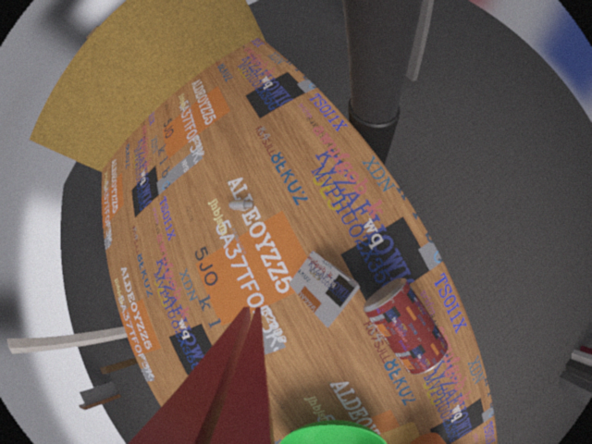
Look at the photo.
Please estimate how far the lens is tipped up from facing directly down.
17°
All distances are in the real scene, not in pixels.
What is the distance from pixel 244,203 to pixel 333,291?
18.8 centimetres
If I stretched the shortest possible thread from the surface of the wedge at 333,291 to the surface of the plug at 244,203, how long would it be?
11.5 centimetres
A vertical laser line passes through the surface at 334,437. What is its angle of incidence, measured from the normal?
0°
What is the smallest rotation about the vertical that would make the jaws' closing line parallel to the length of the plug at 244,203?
4°
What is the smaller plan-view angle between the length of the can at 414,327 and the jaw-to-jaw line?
55°
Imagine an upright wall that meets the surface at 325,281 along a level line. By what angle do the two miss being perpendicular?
36°
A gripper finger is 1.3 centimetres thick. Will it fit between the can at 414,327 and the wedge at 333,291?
yes
